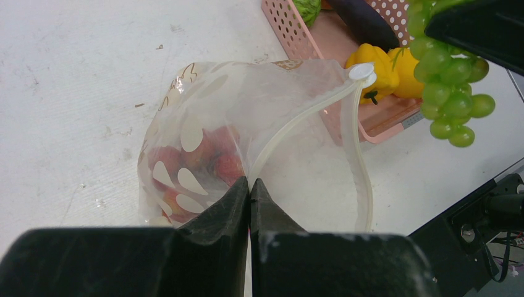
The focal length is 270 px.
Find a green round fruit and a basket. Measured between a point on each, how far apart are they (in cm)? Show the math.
Green round fruit: pixel (482, 108), depth ≈ 18.8 cm
Basket: pixel (392, 112), depth ≈ 46.6 cm
Difference across the image ≈ 8.2 cm
Depth difference = 46.6 − 18.8 = 27.8 cm
Total distance = √(difference across the image² + depth difference²) = √(8.2² + 27.8²) = 29.0 cm
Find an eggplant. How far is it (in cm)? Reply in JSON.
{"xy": [370, 28], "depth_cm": 43.2}
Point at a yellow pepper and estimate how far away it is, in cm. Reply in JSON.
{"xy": [370, 54], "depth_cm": 40.3}
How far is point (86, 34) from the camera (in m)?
0.362
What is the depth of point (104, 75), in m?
0.358
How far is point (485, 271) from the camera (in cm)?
45.4
